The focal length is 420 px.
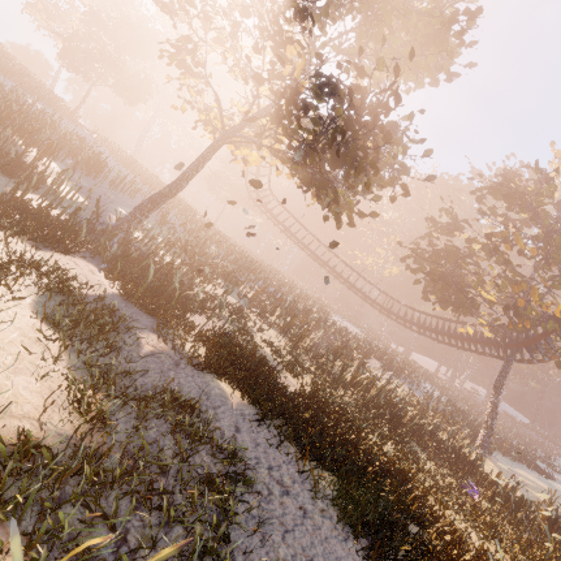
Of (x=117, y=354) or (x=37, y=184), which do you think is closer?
(x=117, y=354)

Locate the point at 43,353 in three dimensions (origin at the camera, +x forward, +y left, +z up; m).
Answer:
(6.22, 3.29, -0.98)

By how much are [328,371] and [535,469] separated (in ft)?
88.4

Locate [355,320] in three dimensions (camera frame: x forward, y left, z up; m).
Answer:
(56.71, -10.51, -5.20)

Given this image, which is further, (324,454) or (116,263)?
(116,263)

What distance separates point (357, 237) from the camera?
209ft

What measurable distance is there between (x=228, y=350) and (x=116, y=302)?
3.21 metres

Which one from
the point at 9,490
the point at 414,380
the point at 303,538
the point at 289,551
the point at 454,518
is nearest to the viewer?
the point at 9,490

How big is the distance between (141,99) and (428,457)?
40.0 meters

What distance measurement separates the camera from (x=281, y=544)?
5675 millimetres

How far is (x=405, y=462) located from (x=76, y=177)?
1802 centimetres

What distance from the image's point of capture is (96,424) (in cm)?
524

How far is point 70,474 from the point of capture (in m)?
4.64

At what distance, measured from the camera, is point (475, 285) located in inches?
905

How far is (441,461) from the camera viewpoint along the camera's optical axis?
17.7 metres

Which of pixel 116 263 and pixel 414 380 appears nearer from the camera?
pixel 116 263

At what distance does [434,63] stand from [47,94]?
33.4 metres

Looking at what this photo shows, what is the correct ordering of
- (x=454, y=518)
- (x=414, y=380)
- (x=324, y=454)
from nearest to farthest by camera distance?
(x=324, y=454)
(x=454, y=518)
(x=414, y=380)

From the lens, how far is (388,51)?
50.2 feet

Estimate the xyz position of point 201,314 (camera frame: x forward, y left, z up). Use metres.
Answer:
(13.93, 2.51, -1.02)

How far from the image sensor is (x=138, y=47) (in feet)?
131

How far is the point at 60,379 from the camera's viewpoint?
6071 mm

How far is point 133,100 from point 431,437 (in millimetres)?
40467
